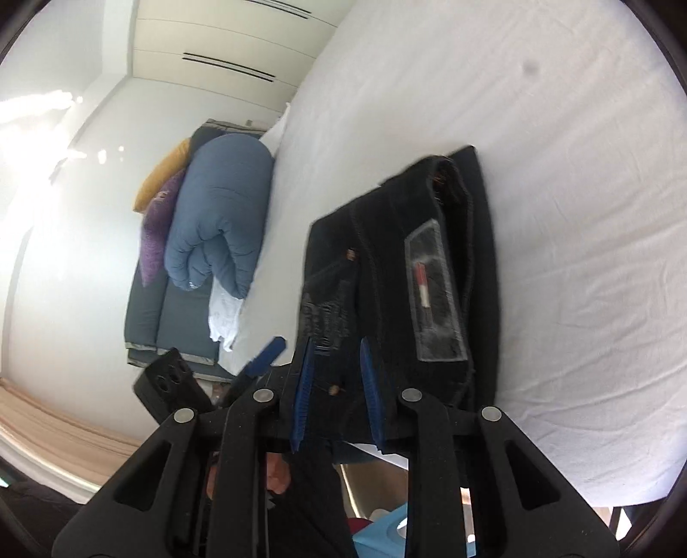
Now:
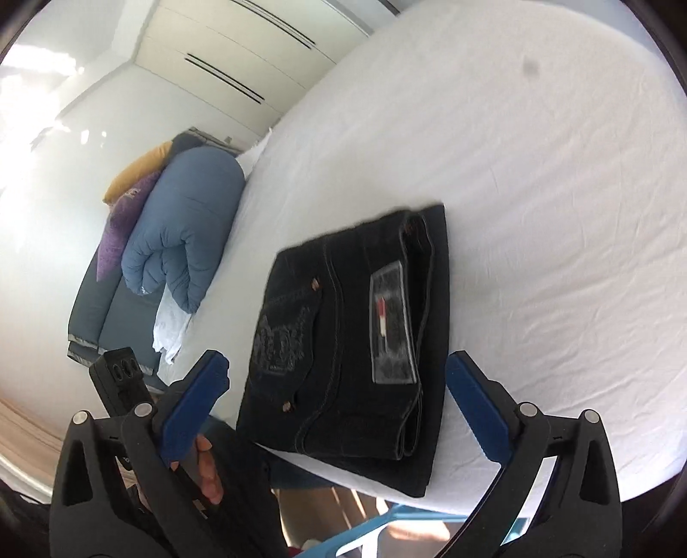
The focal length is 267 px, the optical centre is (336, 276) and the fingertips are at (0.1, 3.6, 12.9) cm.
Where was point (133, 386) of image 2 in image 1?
[182, 390]
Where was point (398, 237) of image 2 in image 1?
[427, 189]
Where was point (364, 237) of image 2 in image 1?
[391, 194]
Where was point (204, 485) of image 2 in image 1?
[267, 479]
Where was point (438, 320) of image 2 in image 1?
[485, 282]
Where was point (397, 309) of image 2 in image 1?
[438, 274]
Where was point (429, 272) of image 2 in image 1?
[469, 225]
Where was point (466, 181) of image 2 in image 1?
[494, 118]
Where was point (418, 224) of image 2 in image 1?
[448, 171]
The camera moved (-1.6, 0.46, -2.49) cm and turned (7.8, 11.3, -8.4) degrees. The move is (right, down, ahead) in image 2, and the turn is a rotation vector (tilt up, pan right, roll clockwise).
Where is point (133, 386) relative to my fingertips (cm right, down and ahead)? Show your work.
In image 1: (182, 390)
Lens distortion: too large to triangulate
Depth ≈ 19.5 cm
Right of the camera ≈ -20.6 cm
Down from the camera ≈ 11.2 cm
Offset = (right, down, depth) − fingertips = (-20.6, 11.2, 19.5) − (0.1, 3.6, 12.9) = (-20.7, 7.6, 6.6) cm
Would closing now pinch that exact spot? no
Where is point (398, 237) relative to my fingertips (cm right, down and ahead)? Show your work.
In image 1: (427, 189)
Lens distortion: too large to triangulate
Depth ≈ 21.4 cm
Right of the camera ≈ 5.1 cm
Down from the camera ≈ -3.2 cm
Offset = (right, down, depth) − fingertips = (5.1, -3.2, 21.4) − (0.1, 3.6, 12.9) = (5.0, -6.8, 8.5) cm
Would closing now pinch that exact spot? no
